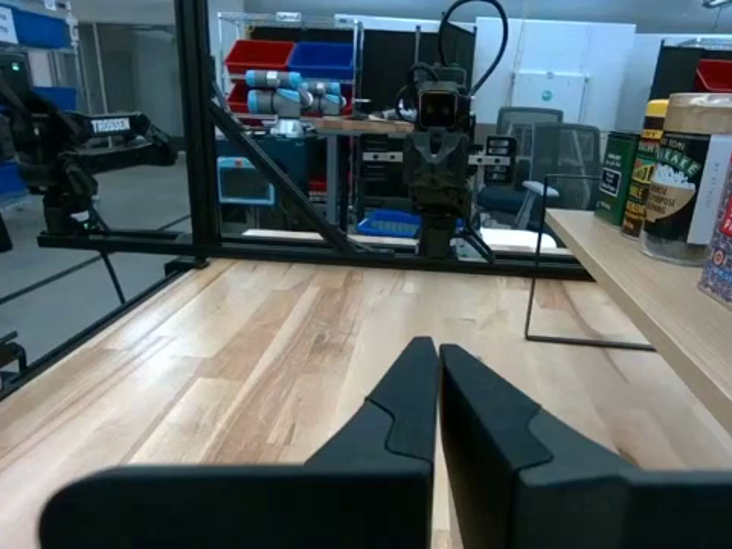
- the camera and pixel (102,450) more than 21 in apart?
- No
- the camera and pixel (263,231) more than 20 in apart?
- Yes
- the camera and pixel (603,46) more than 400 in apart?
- No
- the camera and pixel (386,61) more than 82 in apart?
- Yes
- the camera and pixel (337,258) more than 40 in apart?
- No
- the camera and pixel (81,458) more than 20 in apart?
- No
